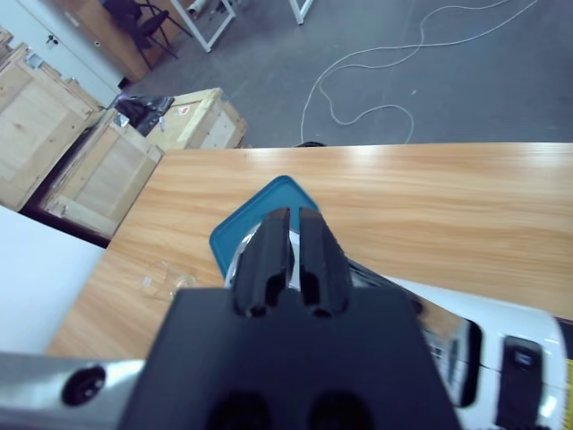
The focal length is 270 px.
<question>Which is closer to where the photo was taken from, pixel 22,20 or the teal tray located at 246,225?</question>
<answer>The teal tray located at 246,225.</answer>
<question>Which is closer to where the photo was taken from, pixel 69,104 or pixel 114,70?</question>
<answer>Pixel 69,104.</answer>
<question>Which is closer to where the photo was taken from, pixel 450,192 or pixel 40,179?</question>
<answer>Pixel 450,192.</answer>
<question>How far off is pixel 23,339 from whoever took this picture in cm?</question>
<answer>67 centimetres.</answer>
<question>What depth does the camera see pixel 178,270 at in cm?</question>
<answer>61 centimetres.</answer>
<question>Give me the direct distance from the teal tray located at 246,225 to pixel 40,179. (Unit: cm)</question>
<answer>80 centimetres.</answer>
